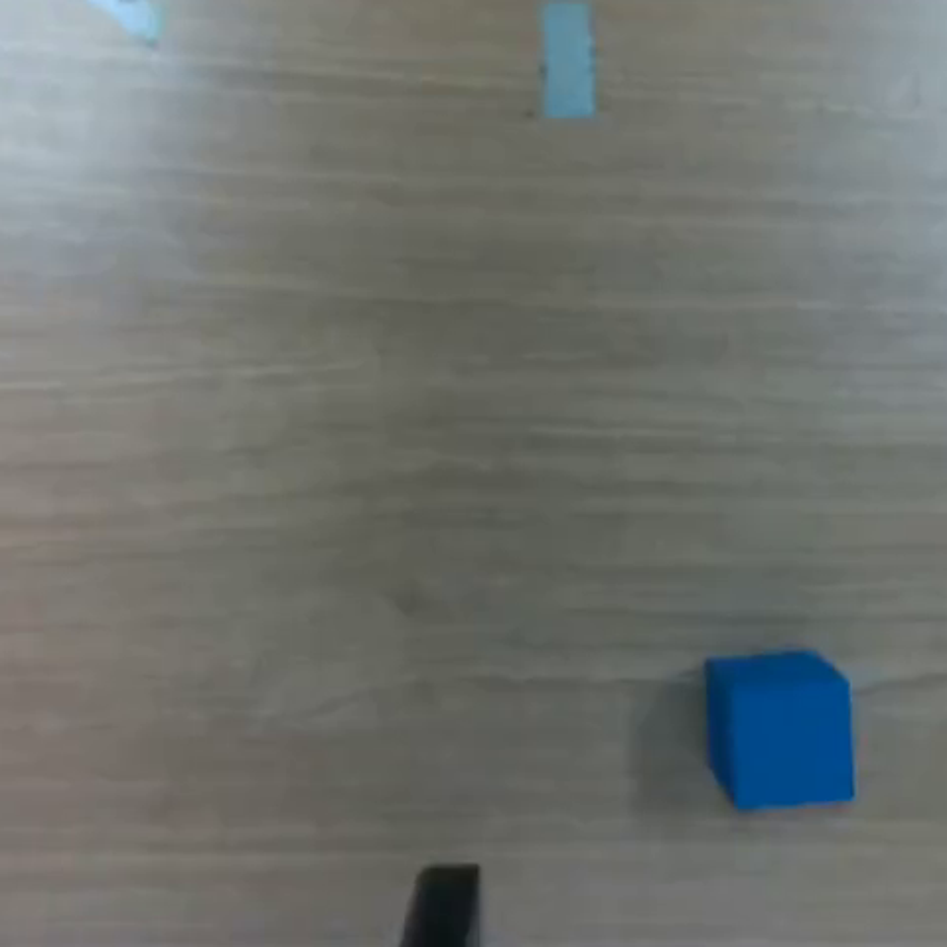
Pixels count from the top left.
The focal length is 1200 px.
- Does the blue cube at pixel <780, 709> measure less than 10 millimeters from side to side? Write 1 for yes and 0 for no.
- 0
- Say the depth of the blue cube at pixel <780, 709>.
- It's 248 millimeters away.
